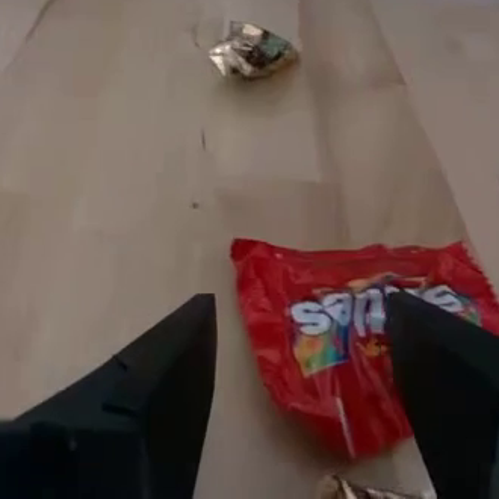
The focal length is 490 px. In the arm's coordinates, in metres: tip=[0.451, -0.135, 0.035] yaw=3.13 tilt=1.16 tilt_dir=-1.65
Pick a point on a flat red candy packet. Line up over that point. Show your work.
Flat red candy packet: at (369, 325)
Spot straight below the gripper: (279, 360)
Gap right in the picture: about 0.023 m
Gap up in the picture: about 0.007 m
Picture right, in the arm's axes = (cos(yaw), sin(yaw)) = (cos(3.13), sin(3.13)) = (-1.000, 0.012)
Picture up, in the arm's axes = (-sin(yaw), cos(yaw)) = (-0.012, -1.000)
Move = gap right * picture right + gap up * picture up = 0.023 * (-1.000, 0.012) + 0.007 * (-0.012, -1.000) = (-0.023, -0.007) m
New position = tip + move = (0.451, -0.135) + (-0.023, -0.007) = (0.428, -0.142) m
Distance to move = sqrt((-0.023)^2 + (-0.007)^2) = 0.024 m
Lined up to begin with (within 0.02 m)? 0.024 >= 0.02, so no
